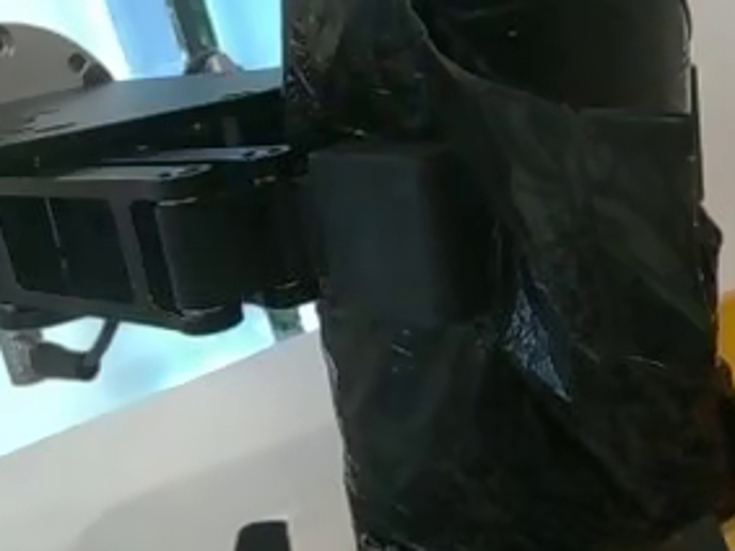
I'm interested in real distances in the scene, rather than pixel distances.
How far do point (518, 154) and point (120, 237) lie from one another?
52 mm

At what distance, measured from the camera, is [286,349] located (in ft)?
2.605

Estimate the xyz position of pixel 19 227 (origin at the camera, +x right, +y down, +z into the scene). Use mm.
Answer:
(-46, -6, 140)

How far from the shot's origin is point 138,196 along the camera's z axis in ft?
0.398

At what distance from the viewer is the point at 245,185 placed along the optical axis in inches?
4.72

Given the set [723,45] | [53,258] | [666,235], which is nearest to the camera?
[666,235]

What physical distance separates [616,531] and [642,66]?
54mm

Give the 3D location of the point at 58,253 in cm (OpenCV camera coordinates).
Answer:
(-4.1, -0.3, 13.8)

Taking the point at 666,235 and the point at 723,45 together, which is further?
the point at 723,45

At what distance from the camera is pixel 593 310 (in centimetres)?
10.3

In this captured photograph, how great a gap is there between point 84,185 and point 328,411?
557 mm

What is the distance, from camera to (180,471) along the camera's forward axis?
0.657 metres

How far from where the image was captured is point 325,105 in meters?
0.118

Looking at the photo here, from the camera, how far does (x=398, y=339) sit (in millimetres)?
118

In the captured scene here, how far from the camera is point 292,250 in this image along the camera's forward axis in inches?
4.87

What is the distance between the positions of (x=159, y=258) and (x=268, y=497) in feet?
1.623

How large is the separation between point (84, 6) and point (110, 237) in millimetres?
2268

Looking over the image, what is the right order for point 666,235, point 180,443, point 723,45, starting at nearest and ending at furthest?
point 666,235 → point 723,45 → point 180,443

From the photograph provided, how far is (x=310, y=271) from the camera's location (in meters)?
0.125

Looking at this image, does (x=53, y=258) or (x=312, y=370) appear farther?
(x=312, y=370)

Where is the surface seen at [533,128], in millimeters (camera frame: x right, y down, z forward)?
(17, -14, 101)

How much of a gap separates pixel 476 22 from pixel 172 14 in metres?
1.597

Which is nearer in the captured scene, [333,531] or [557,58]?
[557,58]
